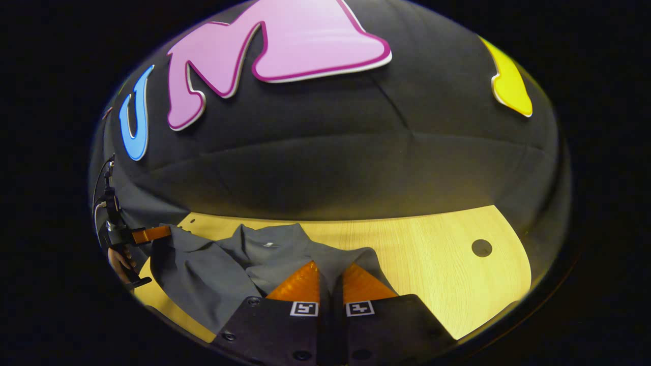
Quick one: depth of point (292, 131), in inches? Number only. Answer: 7.8
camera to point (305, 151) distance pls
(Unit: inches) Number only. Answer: 8.8
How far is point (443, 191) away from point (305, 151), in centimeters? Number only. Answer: 26.6
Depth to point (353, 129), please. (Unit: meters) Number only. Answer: 0.191
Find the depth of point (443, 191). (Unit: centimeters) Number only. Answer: 25.8
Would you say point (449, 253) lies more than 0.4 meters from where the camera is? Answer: no
